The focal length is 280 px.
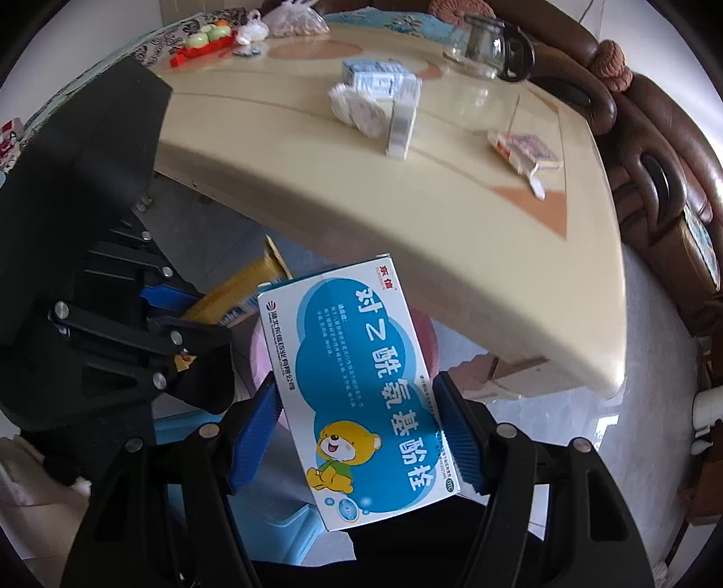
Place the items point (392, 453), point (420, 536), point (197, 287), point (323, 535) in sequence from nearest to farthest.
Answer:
point (392, 453), point (420, 536), point (323, 535), point (197, 287)

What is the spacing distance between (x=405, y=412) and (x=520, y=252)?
189 millimetres

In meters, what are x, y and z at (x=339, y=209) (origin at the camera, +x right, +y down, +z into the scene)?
(-0.018, -0.068, 0.216)

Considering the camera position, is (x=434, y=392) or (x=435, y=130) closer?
(x=434, y=392)

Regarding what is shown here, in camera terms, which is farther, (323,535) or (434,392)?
(323,535)

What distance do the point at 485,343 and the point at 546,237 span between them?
12.9cm

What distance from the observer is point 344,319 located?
109 millimetres

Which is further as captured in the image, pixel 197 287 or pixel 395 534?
pixel 197 287

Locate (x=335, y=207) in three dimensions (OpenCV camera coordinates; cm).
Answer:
(-2.1, -7.0, 21.6)

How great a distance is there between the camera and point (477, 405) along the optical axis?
0.087 meters

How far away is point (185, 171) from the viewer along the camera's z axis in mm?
275

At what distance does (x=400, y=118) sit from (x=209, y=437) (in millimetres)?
253

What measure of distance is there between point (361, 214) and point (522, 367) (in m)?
0.237

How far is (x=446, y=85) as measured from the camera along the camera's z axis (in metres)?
0.362

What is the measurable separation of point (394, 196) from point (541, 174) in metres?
0.220

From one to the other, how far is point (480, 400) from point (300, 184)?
16.79 inches

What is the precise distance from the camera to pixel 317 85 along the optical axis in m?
0.316

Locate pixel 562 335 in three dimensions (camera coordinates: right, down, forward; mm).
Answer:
(169, 33, 187)

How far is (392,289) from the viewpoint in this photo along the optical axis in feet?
0.371

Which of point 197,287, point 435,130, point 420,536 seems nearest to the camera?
point 420,536

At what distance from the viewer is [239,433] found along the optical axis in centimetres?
7.2

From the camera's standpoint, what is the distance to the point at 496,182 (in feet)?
0.827

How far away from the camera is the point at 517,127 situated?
1.071ft
